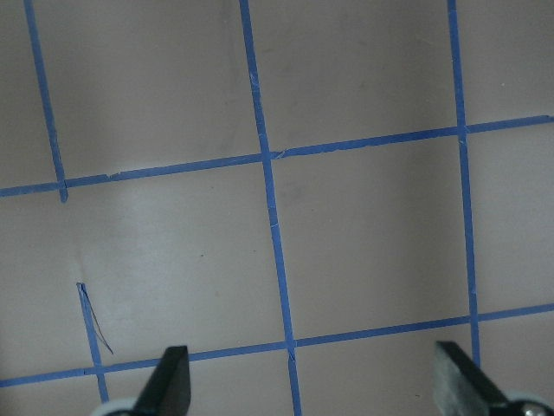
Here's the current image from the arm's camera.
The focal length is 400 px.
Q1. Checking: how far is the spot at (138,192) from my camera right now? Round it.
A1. 19 in

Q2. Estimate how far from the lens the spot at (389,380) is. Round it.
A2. 21 in

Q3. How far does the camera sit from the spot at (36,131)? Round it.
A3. 19 in

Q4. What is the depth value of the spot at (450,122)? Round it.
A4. 19 in

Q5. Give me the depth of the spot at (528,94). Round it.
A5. 19 in

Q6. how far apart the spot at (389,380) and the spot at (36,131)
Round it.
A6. 21 in

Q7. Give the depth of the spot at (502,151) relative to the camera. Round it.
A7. 19 in

